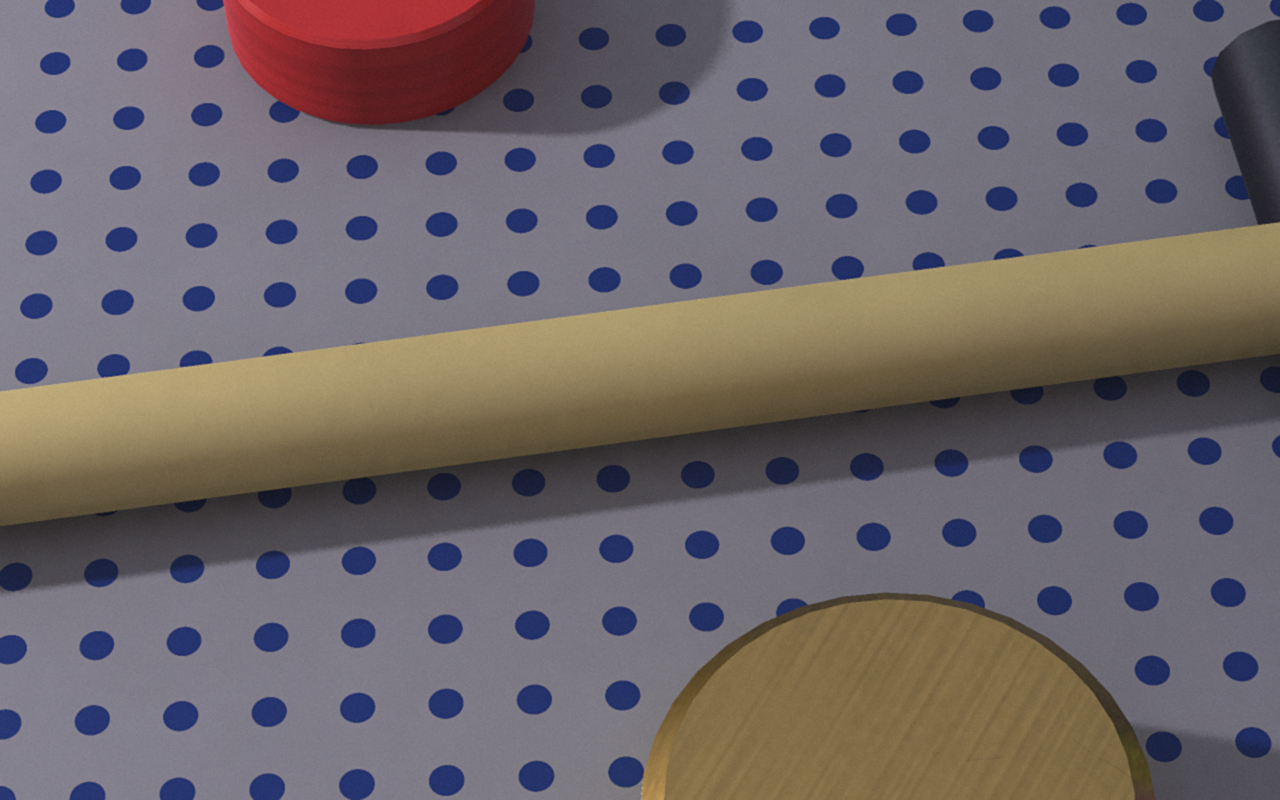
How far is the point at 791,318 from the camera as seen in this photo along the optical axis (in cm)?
64.9

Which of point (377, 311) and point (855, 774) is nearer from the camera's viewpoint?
point (855, 774)

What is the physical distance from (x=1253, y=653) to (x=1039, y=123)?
130 millimetres

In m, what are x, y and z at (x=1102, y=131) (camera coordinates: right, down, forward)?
(0.093, -0.054, 0.707)

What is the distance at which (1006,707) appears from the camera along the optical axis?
58.7 centimetres

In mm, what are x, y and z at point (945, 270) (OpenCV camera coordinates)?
(57, -24, 657)

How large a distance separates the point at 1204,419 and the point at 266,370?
17.6 centimetres

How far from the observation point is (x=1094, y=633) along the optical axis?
2.088ft

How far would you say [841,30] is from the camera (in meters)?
0.725

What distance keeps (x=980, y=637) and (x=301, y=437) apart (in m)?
0.132

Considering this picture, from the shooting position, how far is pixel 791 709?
588 mm

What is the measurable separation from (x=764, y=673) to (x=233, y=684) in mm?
103

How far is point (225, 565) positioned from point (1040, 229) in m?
0.173

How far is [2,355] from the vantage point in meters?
0.680

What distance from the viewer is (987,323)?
649mm

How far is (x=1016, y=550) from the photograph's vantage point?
648 millimetres

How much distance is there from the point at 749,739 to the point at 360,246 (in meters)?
0.158

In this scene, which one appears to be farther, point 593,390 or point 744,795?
point 593,390

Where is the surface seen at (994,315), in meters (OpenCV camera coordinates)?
(0.065, -0.016, 0.650)

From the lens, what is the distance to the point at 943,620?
59.7cm

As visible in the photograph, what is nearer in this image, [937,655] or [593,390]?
[937,655]
